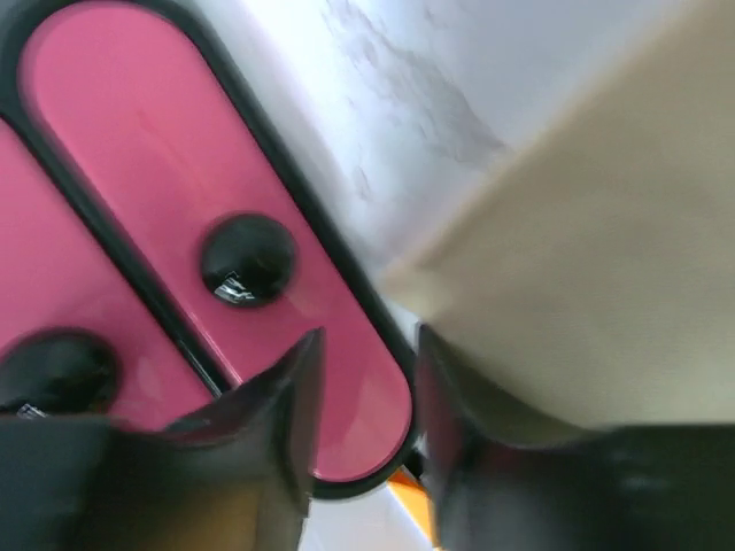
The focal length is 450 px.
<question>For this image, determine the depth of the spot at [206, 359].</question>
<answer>Depth: 14.7 centimeters.</answer>
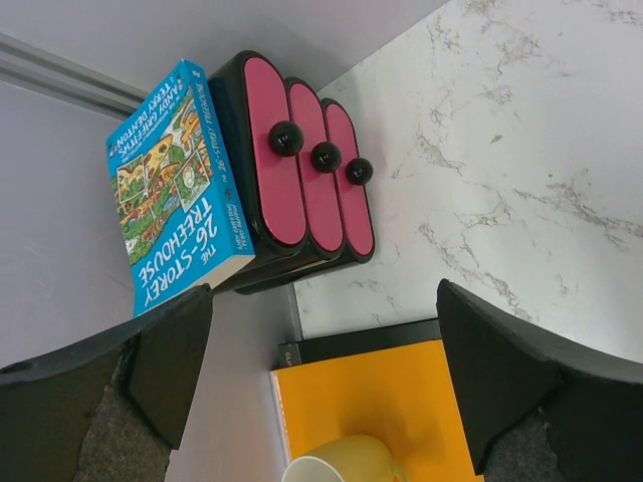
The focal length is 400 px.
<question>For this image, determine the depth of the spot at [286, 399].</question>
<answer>Depth: 48.3 centimeters.</answer>
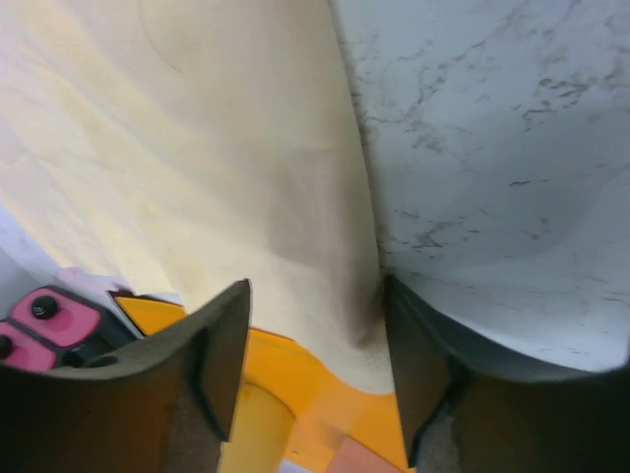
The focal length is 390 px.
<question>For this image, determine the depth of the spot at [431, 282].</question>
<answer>Depth: 13.7 centimeters.</answer>
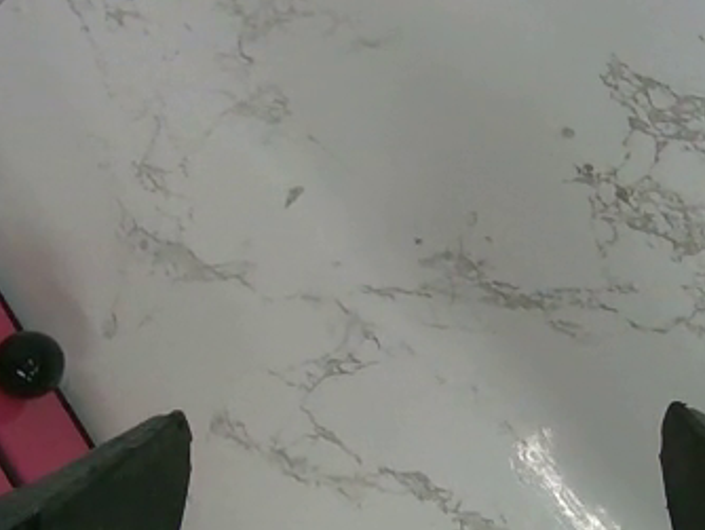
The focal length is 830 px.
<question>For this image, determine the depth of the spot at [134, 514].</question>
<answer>Depth: 12.2 centimeters.</answer>
